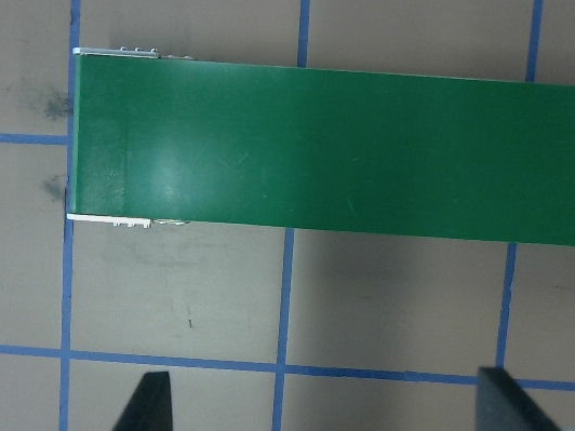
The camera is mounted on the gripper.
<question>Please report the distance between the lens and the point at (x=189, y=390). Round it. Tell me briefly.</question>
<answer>About 22 in.</answer>
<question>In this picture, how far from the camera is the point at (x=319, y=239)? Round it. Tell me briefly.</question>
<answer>Approximately 21 in.</answer>
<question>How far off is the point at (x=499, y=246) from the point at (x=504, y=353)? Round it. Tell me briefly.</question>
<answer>Roughly 5 in.</answer>
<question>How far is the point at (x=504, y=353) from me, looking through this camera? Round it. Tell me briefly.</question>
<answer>22 in.</answer>
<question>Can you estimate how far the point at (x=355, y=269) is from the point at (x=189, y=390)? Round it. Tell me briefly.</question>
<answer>~9 in</answer>
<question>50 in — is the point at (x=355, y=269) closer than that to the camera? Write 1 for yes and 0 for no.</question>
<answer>1</answer>
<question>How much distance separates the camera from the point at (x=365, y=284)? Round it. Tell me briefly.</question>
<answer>About 22 in from the camera.</answer>
